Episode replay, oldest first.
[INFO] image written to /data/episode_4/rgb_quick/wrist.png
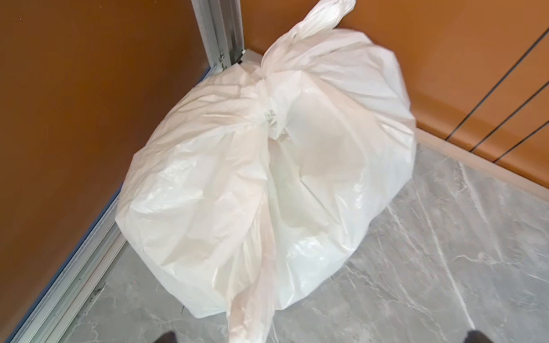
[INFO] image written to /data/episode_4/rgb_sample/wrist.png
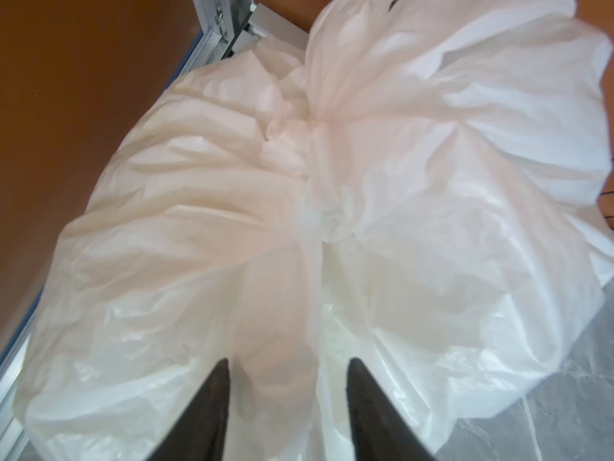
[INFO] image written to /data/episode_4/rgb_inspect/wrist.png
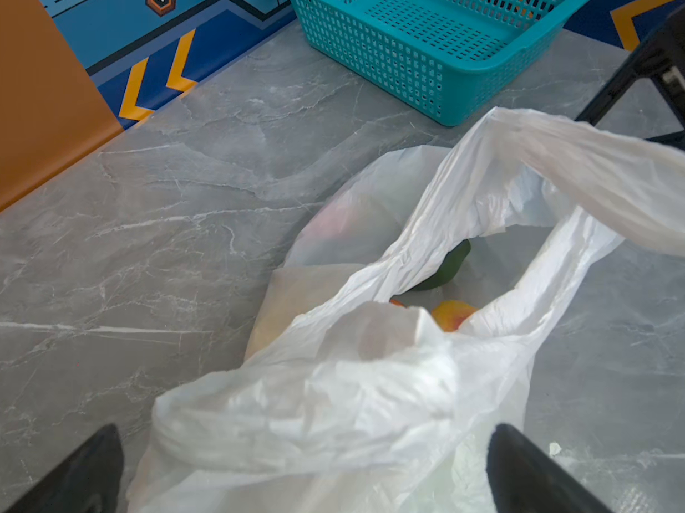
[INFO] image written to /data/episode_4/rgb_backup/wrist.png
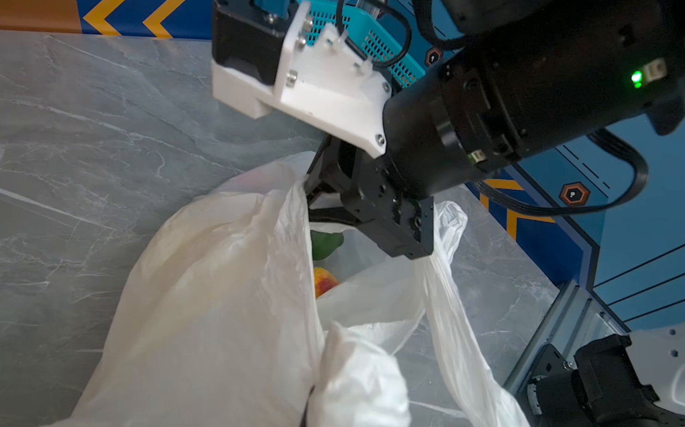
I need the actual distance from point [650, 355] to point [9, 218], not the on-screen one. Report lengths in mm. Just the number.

620

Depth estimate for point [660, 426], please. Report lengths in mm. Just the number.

307

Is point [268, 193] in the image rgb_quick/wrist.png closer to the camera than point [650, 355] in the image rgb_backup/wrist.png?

yes

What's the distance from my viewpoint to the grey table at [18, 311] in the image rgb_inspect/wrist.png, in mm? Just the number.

368

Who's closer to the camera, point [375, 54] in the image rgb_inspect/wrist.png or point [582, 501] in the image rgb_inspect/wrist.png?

point [582, 501] in the image rgb_inspect/wrist.png

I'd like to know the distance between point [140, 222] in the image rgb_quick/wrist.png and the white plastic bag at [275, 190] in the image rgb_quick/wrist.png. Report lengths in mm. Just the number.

99

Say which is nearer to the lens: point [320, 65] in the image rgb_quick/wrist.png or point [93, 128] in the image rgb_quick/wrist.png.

point [320, 65] in the image rgb_quick/wrist.png

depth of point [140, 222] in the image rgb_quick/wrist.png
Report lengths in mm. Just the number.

241

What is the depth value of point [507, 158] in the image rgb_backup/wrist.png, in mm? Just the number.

151

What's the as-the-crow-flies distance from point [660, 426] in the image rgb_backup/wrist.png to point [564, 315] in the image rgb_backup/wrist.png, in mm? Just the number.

254

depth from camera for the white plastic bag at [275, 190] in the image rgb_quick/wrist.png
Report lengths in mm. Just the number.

253

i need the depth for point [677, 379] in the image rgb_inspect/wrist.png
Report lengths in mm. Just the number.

319

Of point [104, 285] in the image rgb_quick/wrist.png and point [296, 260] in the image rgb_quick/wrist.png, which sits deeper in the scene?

point [104, 285] in the image rgb_quick/wrist.png

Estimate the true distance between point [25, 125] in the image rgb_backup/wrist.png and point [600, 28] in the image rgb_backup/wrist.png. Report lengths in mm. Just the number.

494

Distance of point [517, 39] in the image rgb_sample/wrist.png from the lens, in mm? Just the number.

87

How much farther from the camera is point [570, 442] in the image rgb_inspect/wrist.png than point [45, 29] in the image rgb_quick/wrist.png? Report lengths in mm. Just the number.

57

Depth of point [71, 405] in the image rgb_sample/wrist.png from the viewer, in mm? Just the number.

90

